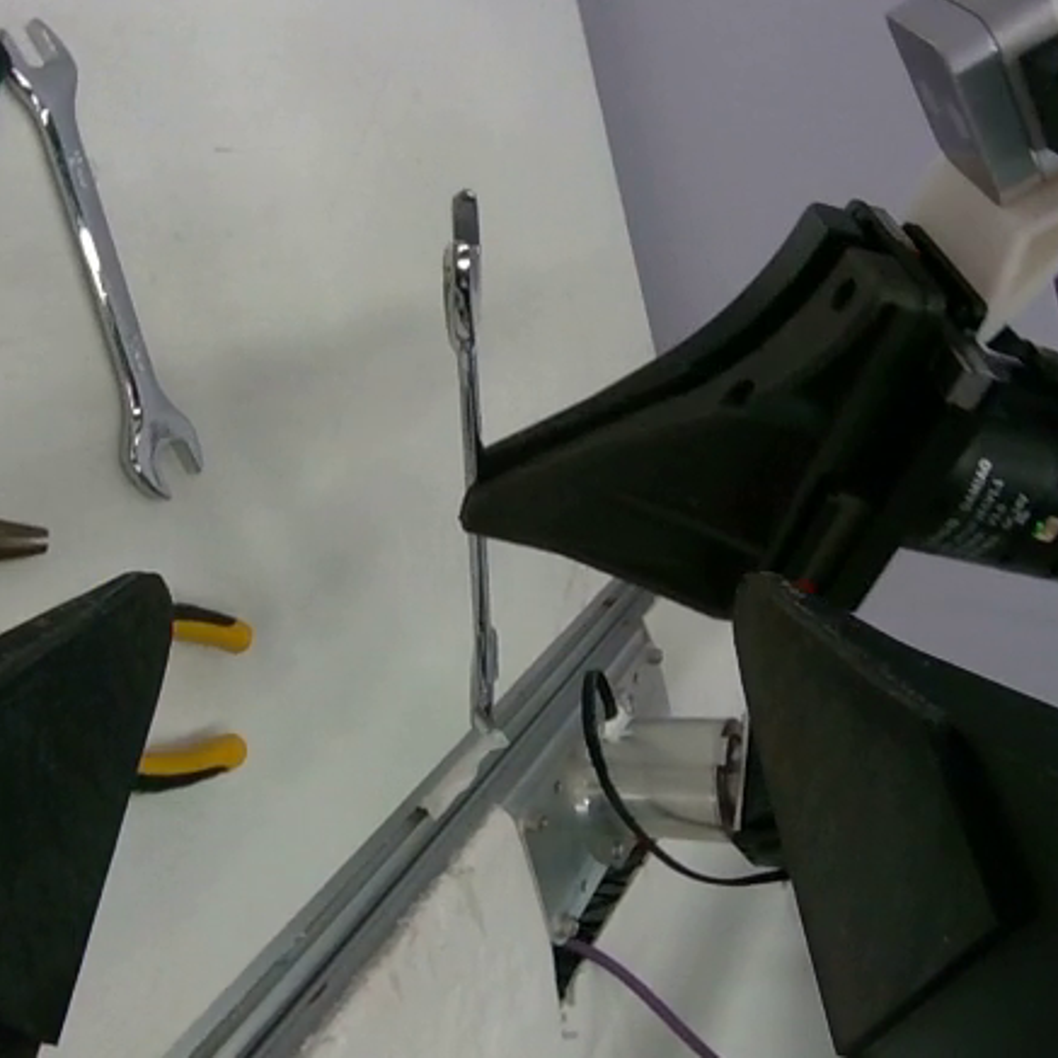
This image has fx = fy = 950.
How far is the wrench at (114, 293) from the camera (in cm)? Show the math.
True size: about 13.6 cm
Edge pixels: (34, 20), (160, 447)
Size in the image = sqrt((160 - 34)^2 + (447 - 20)^2) = 445 px
Depth = focal length * true size / size in the image = 950 * 13.6 / 445 = 29.0 cm
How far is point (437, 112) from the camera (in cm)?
48.4
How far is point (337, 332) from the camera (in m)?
0.397
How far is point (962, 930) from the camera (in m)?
0.079
